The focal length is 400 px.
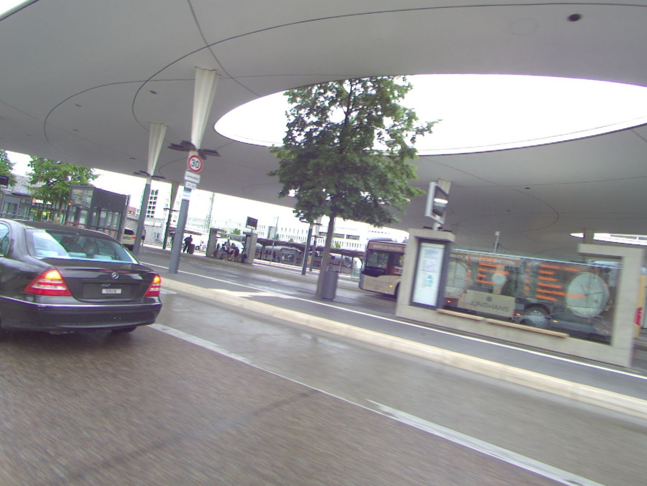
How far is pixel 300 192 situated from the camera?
14033 mm

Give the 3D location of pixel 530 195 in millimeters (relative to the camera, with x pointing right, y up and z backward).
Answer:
(12070, 2639, -22748)

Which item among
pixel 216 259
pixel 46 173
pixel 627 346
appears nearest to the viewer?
pixel 627 346

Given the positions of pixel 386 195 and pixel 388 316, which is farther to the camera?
pixel 386 195

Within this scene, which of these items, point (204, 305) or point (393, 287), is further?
point (393, 287)

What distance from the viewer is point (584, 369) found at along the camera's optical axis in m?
7.21

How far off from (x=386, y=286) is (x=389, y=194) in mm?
6803

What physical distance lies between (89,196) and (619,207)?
97.1 ft

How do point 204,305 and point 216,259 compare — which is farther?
point 216,259

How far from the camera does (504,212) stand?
92.9 ft

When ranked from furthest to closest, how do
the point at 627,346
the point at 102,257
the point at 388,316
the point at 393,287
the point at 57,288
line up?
the point at 393,287, the point at 388,316, the point at 627,346, the point at 102,257, the point at 57,288

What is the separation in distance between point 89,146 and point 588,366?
34.4 m

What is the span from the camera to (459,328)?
10240 millimetres

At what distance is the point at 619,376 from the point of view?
7.04 m

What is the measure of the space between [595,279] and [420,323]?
8.65m

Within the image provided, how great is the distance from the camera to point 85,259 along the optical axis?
519 cm

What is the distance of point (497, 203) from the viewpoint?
26044mm

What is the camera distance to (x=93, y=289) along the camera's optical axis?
4391 millimetres

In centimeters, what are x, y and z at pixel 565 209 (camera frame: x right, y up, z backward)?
(1525, 201, -2441)

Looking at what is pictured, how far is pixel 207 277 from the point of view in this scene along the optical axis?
15.5 m

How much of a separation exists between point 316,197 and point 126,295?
8906 millimetres

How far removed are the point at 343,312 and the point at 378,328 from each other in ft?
7.16

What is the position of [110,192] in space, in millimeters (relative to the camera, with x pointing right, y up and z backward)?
(-11839, 2710, -22986)
